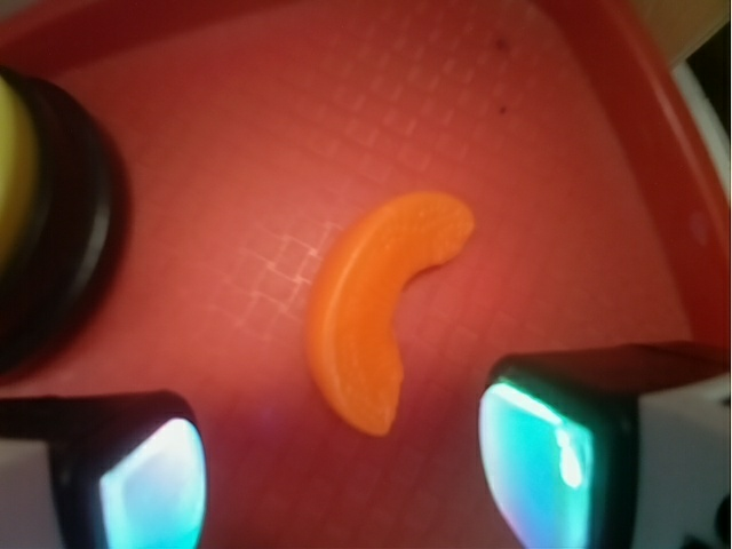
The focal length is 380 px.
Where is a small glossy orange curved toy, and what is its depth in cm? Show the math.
Position in the image: (418, 231)
Opposite edges: (330, 407), (419, 192)
Apparent size = √((419 - 330)² + (407 - 192)²) = 233 px
Physical size ≈ 5.4 cm
Depth = focal length × physical size / apparent size = 380 × 5.4 / 233 = 8.8 cm
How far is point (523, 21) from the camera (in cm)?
11.4
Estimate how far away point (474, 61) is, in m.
0.110
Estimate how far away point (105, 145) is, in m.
0.101
